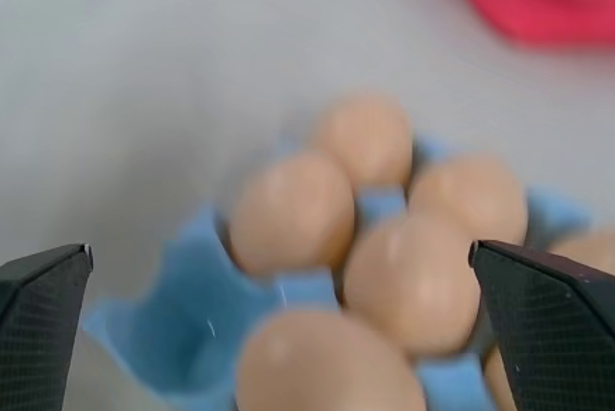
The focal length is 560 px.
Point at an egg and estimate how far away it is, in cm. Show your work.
Pixel: (326, 401)
Endpoints: (236, 402), (425, 402)
Size in pixels = 425 − 236 = 189 px
True size ≈ 4.6 cm
Distance from the camera = focal length × true size / size in pixels = 560 × 4.6 / 189 = 13.6 cm
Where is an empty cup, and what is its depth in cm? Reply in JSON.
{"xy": [182, 343], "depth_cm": 17.2}
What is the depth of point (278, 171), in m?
0.189
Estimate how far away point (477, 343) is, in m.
0.164
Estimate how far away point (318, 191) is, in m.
0.184
